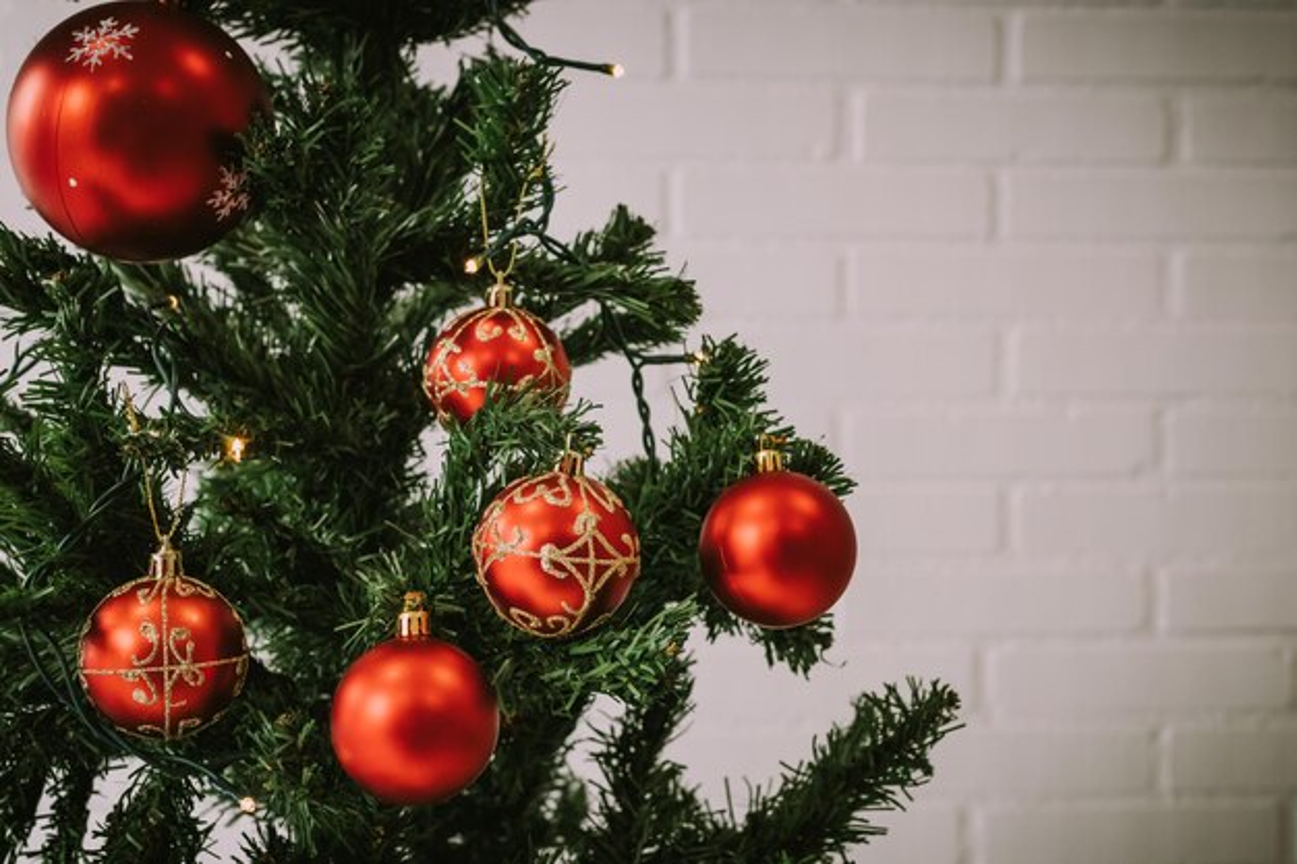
Input: how wide would u say the string hanging ornament at column 164, row 641 is
No need to be exact. Answer in a sentence.
Output: The real width of the string hanging ornament at column 164, row 641 is roughly 6 centimetres.
Input: Measure the string hanging ornament at column 164, row 641 to the matte red bauble at column 415, row 715, straight line. No need to be exact. Answer in a sentence.
Output: Measured point to point, the string hanging ornament at column 164, row 641 and the matte red bauble at column 415, row 715 are 10 centimetres apart.
Input: From the camera, how far is the matte red bauble at column 415, row 715? No need to be exact. Answer in a sentence.
Output: Measured from the camera, the matte red bauble at column 415, row 715 is 56 centimetres away.
Input: Quick check: the matte red bauble at column 415, row 715 wider than 3 centimetres? Answer yes or no.
Output: Yes
